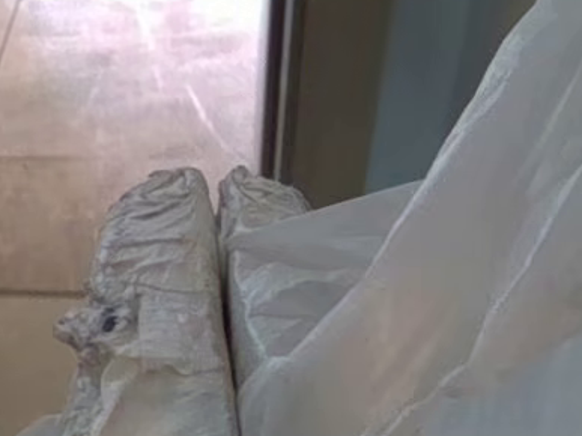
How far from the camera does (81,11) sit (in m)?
1.536

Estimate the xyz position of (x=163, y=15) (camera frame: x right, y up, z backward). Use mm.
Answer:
(-206, 317, -1532)

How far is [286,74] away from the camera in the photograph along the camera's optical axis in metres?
0.899

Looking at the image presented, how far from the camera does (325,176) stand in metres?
0.972

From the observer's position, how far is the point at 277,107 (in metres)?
0.943

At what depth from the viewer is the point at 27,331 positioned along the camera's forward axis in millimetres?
1015

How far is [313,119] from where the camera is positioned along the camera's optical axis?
923 millimetres

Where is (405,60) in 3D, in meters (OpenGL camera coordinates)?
(0.096, 0.139, -0.898)

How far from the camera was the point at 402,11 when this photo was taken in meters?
0.866

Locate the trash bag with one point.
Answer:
(576,209)

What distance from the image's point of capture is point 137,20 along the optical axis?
1.520m
